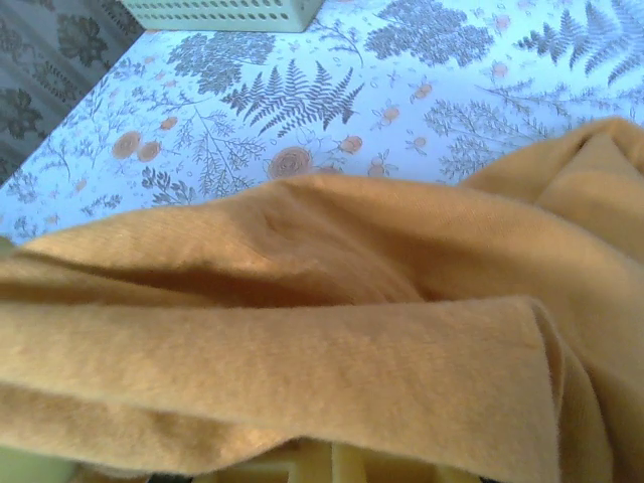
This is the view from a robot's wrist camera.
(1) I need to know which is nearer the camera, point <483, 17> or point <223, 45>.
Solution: point <483, 17>
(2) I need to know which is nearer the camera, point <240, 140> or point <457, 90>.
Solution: point <457, 90>
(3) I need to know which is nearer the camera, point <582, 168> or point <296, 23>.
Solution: point <582, 168>
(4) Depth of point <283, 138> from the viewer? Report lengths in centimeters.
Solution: 36.5 cm
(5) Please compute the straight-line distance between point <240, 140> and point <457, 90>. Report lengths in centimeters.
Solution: 20.2 cm
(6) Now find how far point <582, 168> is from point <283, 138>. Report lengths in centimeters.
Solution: 25.0 cm
